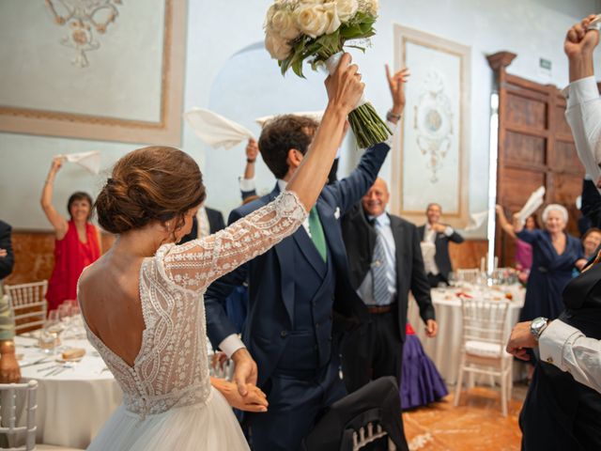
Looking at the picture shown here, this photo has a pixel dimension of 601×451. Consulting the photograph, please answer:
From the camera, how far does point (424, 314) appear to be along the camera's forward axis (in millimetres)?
3107

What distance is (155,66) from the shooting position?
5.34m

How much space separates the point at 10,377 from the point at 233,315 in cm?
113

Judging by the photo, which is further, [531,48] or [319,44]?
[531,48]

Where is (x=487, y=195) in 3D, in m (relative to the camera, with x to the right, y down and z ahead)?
(3.21, -0.51, 8.26)

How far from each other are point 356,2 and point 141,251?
29.0 inches

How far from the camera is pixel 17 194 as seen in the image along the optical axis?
478 cm

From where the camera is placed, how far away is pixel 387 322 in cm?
305

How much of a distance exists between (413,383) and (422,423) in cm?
37

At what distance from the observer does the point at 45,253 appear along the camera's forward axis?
4883mm

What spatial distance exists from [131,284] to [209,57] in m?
5.03

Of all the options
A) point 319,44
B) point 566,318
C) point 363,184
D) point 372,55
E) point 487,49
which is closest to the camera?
point 319,44

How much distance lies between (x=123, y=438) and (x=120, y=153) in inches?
174

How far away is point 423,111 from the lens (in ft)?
24.9

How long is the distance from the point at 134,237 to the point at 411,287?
8.09ft

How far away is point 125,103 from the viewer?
205 inches

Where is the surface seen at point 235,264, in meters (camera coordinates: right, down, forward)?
(-0.14, 0.08, 1.03)

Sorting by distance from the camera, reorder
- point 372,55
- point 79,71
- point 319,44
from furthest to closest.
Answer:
point 372,55
point 79,71
point 319,44

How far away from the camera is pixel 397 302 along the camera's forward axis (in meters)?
3.10

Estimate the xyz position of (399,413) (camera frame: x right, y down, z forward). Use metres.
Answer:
(0.28, 0.54, 1.37)

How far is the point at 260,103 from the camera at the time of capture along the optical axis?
6.64 meters

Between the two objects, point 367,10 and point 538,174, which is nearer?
point 367,10

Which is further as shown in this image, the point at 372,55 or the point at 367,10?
the point at 372,55
